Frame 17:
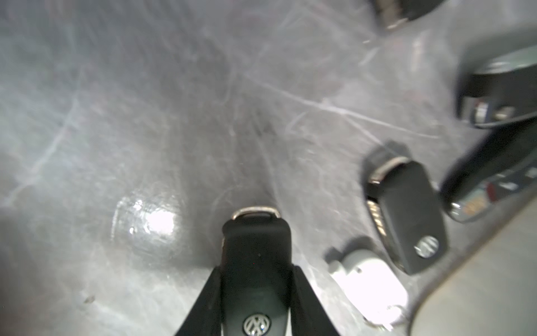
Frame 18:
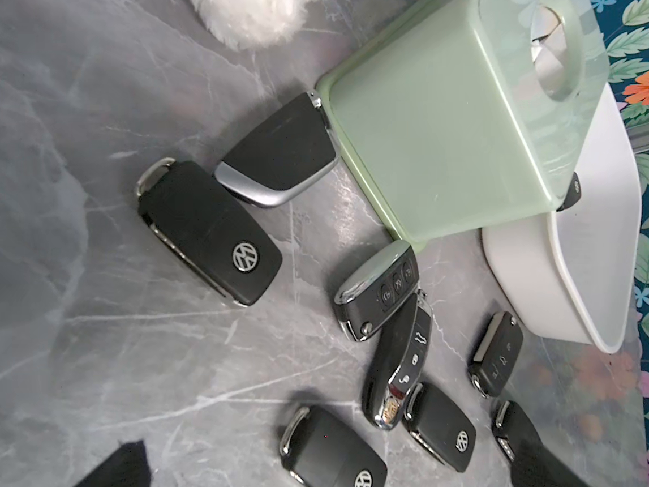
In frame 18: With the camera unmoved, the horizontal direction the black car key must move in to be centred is right.
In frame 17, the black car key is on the right.
